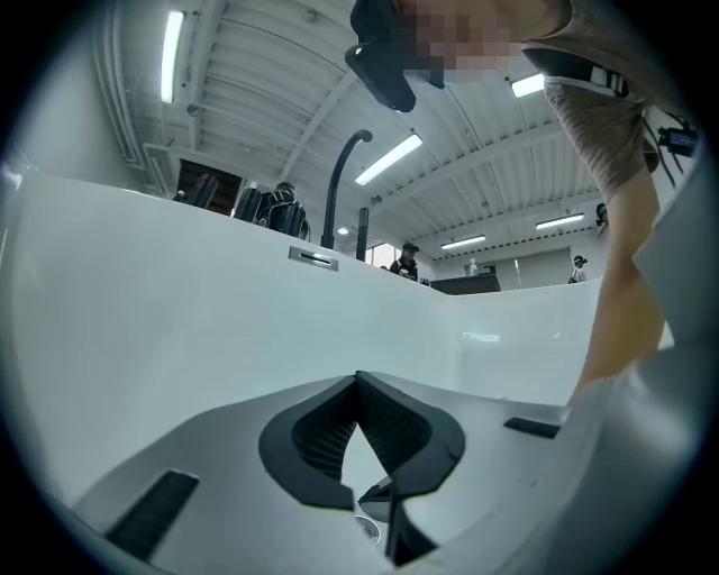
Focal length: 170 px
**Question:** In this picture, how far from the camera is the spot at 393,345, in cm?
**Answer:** 43.6 centimeters

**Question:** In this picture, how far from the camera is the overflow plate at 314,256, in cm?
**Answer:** 33.5 centimeters

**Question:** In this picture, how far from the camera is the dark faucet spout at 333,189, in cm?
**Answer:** 43.2 centimeters

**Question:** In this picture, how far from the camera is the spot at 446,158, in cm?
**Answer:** 209.0 centimeters

